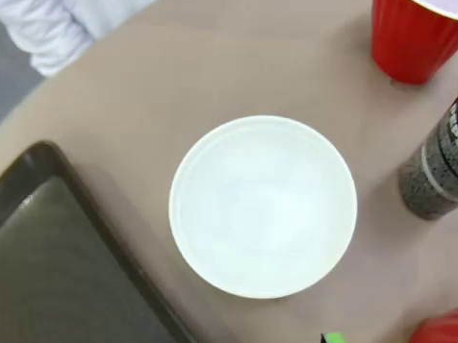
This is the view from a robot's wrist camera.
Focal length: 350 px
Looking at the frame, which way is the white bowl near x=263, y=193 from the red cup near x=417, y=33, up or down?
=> Down
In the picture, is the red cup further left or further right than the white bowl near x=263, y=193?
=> Right
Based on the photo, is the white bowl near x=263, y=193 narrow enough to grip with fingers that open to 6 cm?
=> No
